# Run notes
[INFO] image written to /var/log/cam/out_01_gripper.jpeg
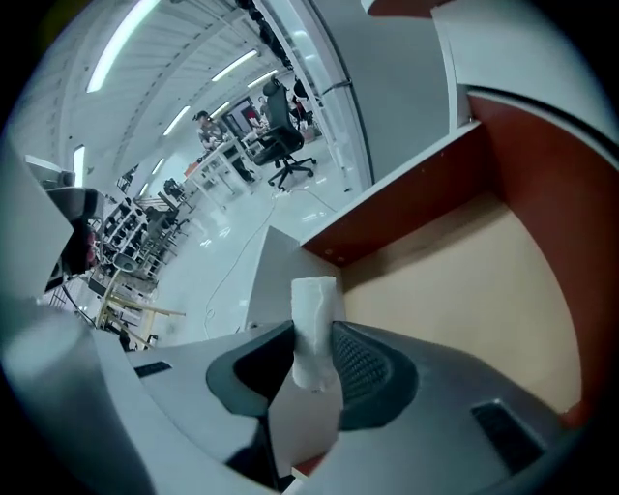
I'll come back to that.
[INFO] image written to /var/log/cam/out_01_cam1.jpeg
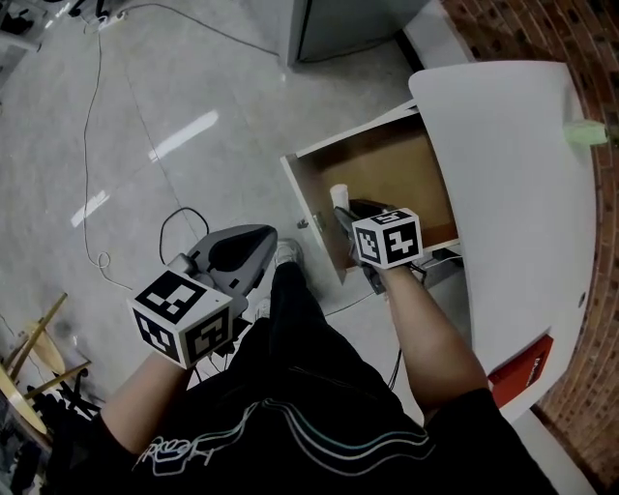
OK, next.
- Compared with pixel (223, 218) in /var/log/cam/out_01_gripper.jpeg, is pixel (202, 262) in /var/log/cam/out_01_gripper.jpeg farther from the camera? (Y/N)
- N
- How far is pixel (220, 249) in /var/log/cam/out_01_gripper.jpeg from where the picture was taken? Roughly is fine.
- roughly 1.5m
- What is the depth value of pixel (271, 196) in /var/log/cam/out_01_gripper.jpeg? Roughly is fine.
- roughly 1.7m
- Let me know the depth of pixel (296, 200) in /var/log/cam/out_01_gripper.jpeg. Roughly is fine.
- roughly 1.5m
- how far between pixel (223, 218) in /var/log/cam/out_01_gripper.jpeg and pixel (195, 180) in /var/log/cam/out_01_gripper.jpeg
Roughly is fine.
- roughly 0.9m
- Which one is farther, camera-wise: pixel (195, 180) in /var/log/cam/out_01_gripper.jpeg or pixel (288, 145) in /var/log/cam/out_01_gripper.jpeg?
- pixel (195, 180) in /var/log/cam/out_01_gripper.jpeg
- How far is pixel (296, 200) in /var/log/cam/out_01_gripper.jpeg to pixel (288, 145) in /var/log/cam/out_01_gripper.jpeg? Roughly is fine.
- roughly 0.6m
